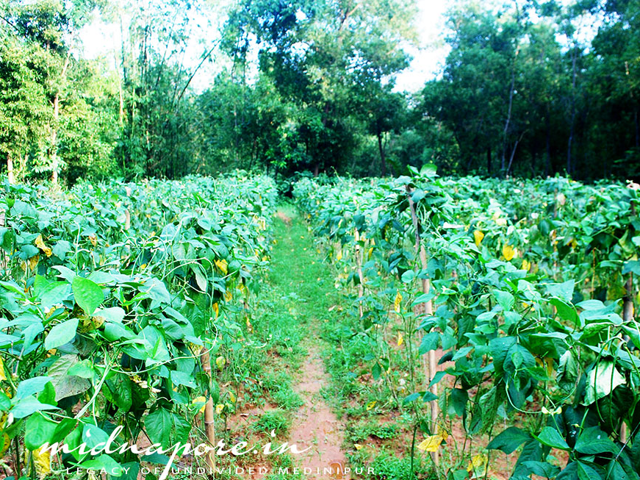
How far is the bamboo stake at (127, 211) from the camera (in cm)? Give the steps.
Opposite edges: (128, 186), (127, 229)
Physical size ≈ 27.6 cm
Apparent size = √((128 - 127)² + (229 - 186)²) = 43 px
Focal length ≈ 460 px
Depth = focal length × physical size / apparent size = 460 × 27.6 / 43 = 295.3 cm
